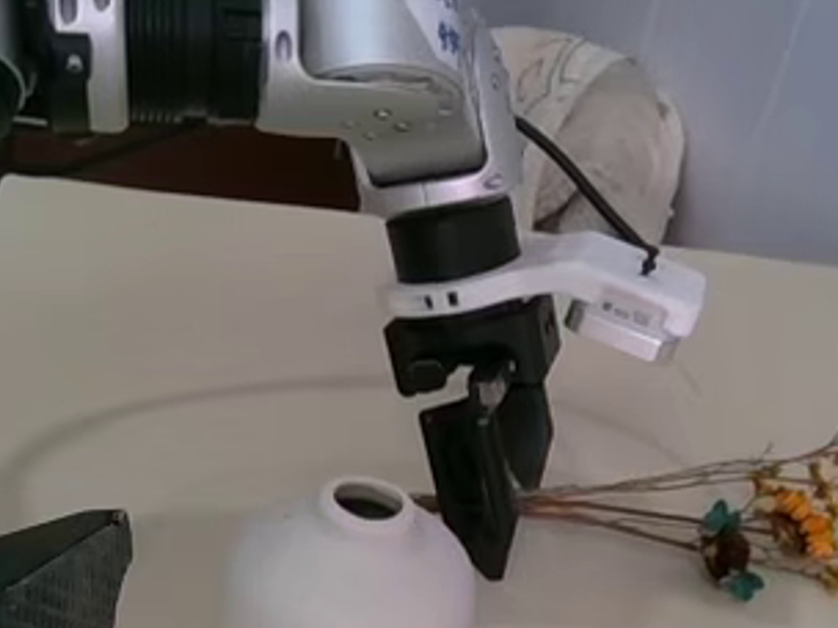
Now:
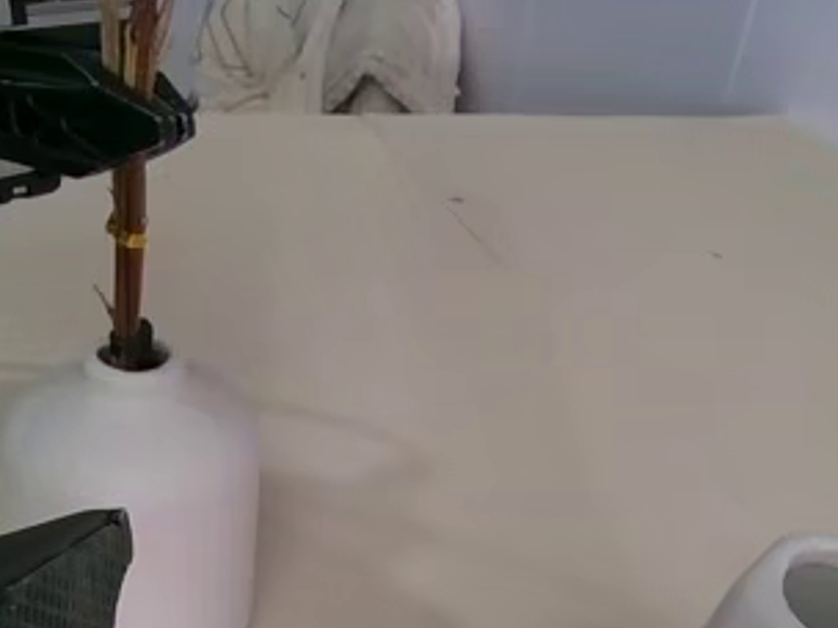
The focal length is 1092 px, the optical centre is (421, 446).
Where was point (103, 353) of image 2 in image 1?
[340, 497]
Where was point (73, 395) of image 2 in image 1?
[305, 530]
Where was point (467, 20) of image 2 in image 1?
[690, 144]
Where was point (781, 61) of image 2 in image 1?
out of view
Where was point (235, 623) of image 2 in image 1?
out of view
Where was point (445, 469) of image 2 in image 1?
out of view
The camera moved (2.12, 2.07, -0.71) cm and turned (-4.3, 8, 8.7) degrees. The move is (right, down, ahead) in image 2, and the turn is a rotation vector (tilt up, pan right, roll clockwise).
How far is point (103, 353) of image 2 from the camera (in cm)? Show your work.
In image 1: (340, 497)
Lens distortion: small
Corrected for the turn = (340, 497) rotated by (4.3, -8, -8.7) degrees = (187, 439)
Parallax in y = 439 - 353 = 86 px
Pixels from centre = 439 - 446 = -7 px
Depth = (focal length * move down - pixels from centre * move ahead) / parallax = (1092 * 2.07 - (-7) * (-0.71)) / 86 = (2260.44 - 4.97) / 86 = 2255.47 / 86 = 26.2 cm
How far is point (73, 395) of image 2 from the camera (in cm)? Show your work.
In image 1: (305, 530)
Lens distortion: small
Corrected for the turn = (305, 530) rotated by (4.3, -8, -8.7) degrees = (157, 478)
Parallax in x = 157 - 73 = 84 px
Pixels from centre = 157 - 421 = -264 px
Depth = (focal length * move right - pixels from centre * move ahead) / parallax = (1092 * 2.12 - (-264) * (-0.71)) / 84 = (2315.04 - 187.44) / 84 = 2127.6 / 84 = 25.3 cm
